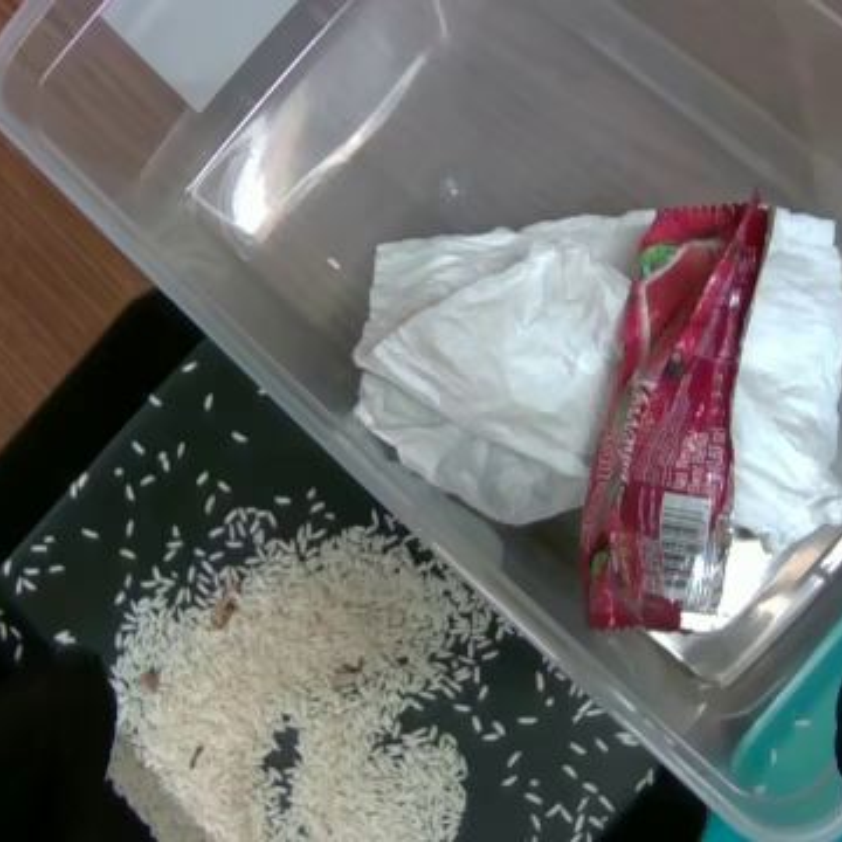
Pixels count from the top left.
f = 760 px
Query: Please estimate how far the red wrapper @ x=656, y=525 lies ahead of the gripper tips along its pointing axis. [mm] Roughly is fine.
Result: 130
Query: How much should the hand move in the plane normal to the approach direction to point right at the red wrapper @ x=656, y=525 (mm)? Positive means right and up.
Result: (56, -62)
